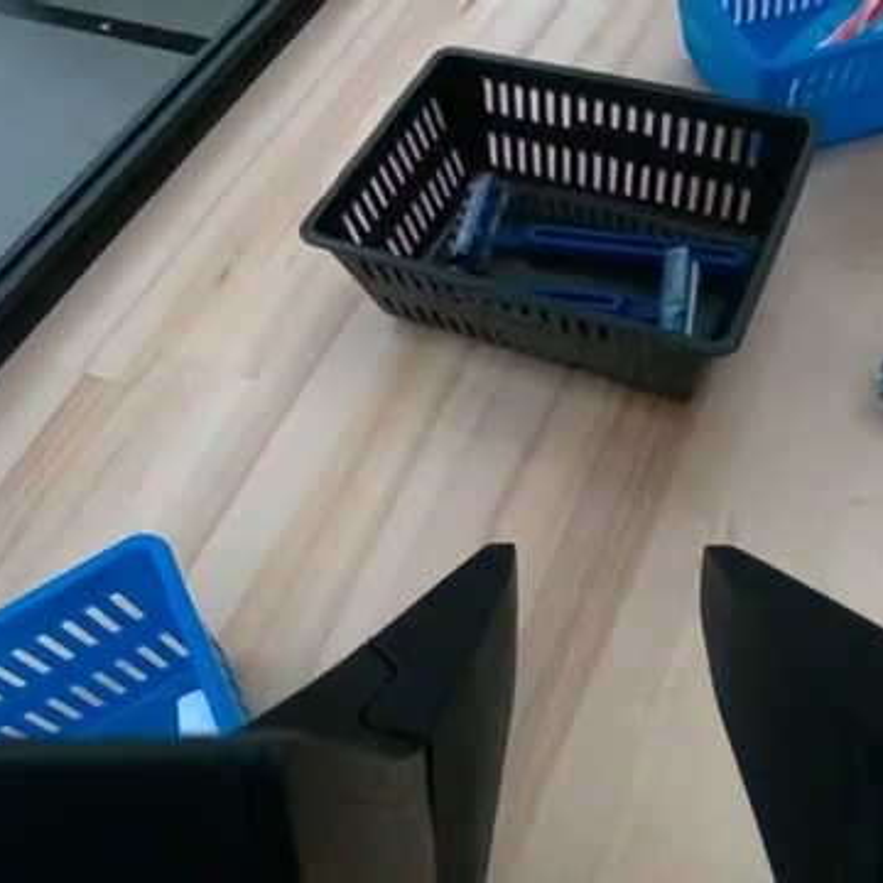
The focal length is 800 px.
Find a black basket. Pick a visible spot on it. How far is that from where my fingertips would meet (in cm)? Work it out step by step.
Where the fingertips would meet: at (614, 587), depth ≈ 11.0 cm
Black basket: at (560, 209), depth ≈ 33.6 cm
Forward = object depth - fingertip depth = 33.6 - 11.0 = 22.6 cm
Right of the fingertips ≈ -0.2 cm
Down from the fingertips ≈ -12.0 cm
Straight-line distance = √(forward² + right² + down²) = √(22.6² + (-0.2)² + (-12.0)²) = 25.6 cm
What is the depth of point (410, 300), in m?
0.29
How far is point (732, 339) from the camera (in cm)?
22.4
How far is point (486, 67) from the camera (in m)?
0.31
